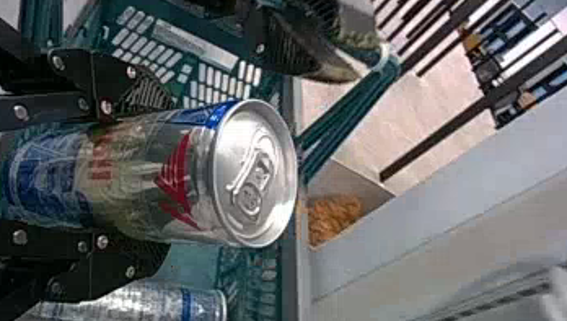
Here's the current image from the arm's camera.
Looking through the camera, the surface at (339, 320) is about twenty-six centimetres away.
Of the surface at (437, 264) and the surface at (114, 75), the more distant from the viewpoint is the surface at (437, 264).
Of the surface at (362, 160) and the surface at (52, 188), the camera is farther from the surface at (362, 160).
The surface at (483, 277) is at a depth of twenty-one centimetres.
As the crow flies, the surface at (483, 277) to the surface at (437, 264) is three centimetres.
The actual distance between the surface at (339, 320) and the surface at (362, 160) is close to one hundred four centimetres.
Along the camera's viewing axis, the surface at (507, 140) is eighteen centimetres out.
